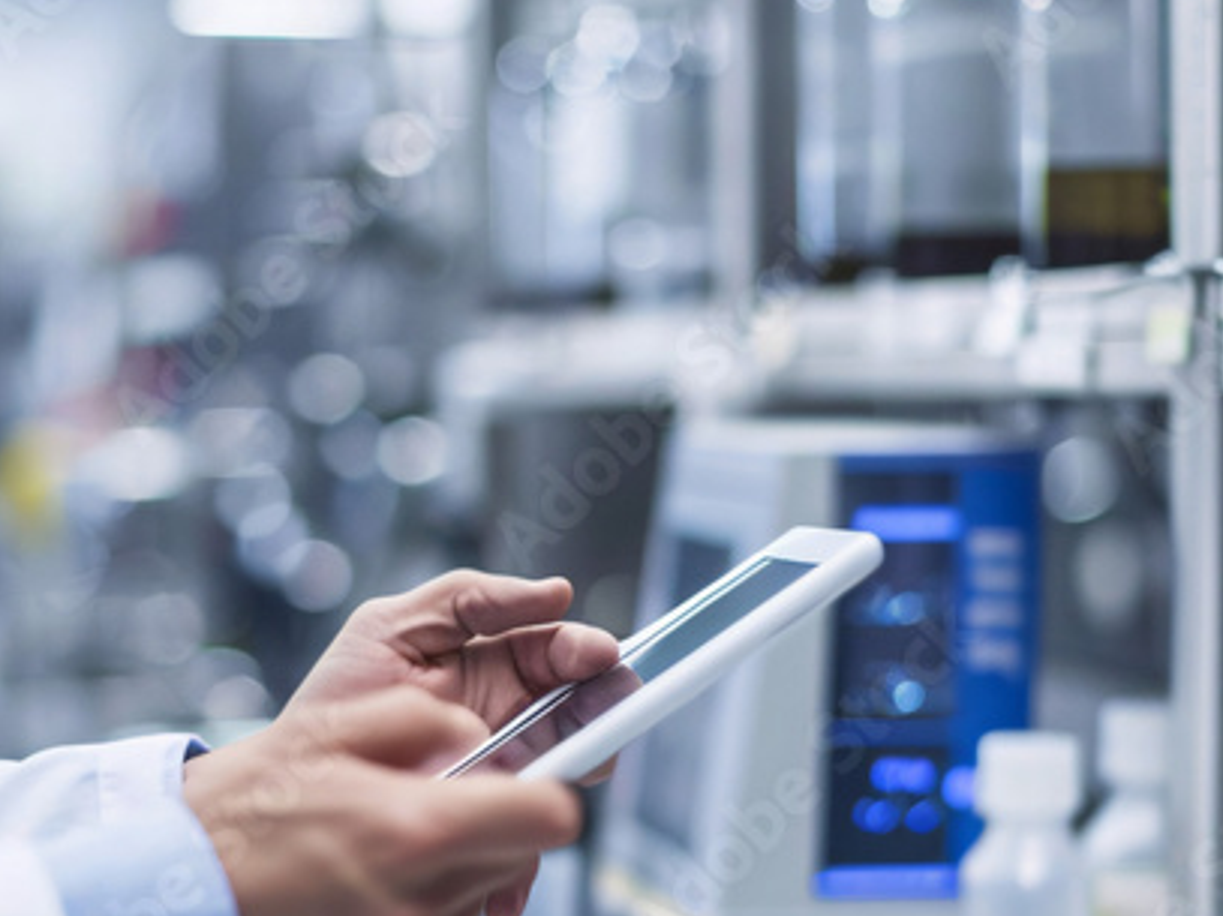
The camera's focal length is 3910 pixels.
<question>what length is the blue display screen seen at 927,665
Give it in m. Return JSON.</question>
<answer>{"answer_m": 0.21}</answer>
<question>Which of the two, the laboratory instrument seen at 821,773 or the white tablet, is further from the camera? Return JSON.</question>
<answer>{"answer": "laboratory instrument"}</answer>
